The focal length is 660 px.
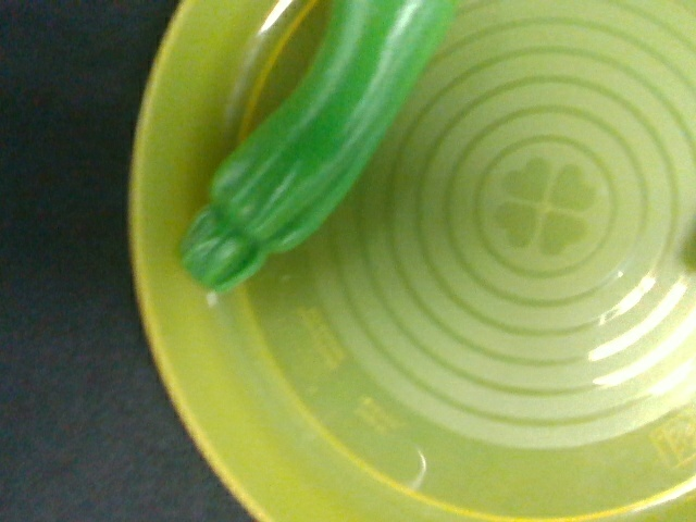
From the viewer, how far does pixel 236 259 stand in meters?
0.145

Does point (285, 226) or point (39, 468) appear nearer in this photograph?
point (285, 226)

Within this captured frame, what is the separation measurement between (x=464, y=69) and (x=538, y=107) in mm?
20

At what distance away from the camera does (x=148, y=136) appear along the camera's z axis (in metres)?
0.143

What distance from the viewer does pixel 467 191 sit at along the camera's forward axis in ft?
0.520

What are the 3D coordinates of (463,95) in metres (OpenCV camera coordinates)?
(0.027, -0.040, 0.159)

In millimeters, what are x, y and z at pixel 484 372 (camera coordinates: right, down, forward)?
(32, 26, 158)

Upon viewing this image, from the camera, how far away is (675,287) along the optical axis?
157 mm

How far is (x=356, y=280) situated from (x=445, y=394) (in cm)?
3.5

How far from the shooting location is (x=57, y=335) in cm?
16.4

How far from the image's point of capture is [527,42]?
15.8 cm

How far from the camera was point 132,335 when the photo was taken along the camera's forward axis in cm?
16.3

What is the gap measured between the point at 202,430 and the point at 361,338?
0.137 ft

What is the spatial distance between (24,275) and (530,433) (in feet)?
0.421

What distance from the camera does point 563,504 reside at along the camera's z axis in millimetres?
158

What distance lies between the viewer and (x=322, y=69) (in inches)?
5.54

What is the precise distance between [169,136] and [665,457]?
0.136 metres

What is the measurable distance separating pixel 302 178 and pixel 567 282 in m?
0.068

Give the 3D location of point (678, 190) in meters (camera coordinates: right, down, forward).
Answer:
(0.077, -0.017, 0.158)
